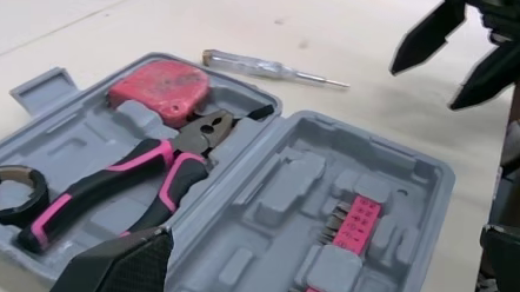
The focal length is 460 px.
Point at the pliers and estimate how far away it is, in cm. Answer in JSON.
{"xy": [180, 156], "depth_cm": 27.6}
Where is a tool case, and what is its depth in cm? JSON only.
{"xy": [248, 225], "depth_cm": 25.0}
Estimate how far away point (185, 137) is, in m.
0.29
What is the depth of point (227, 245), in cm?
23.9
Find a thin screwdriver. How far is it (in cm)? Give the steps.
Position in the image: (238, 64)
Edge pixels: (203, 57), (348, 85)
Span in pixels = sqrt((348 - 203)^2 + (85 - 57)^2) = 148 px
Real span: about 12.2 cm
Distance from the camera = focal length * real span / span in pixels = 460 * 12.2 / 148 = 37.9 cm
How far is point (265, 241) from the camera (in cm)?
24.5
